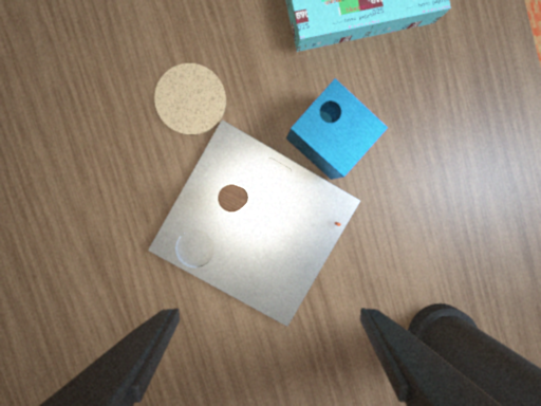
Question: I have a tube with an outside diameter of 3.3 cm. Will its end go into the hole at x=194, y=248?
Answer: yep

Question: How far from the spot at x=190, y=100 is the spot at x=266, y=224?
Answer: 18.7 cm

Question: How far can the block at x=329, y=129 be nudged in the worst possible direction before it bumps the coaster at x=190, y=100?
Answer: 8.8 cm

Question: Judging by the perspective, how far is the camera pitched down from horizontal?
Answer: 87 degrees

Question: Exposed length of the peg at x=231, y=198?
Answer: 6.7 cm

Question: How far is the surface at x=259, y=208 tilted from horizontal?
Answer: 0 degrees

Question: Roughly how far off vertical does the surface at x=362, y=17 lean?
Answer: 90 degrees

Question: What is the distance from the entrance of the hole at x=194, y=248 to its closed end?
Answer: 0.7 cm

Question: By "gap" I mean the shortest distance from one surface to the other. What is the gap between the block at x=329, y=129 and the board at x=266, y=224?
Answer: 0.6 cm

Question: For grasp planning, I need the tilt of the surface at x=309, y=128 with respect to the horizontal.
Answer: 0 degrees

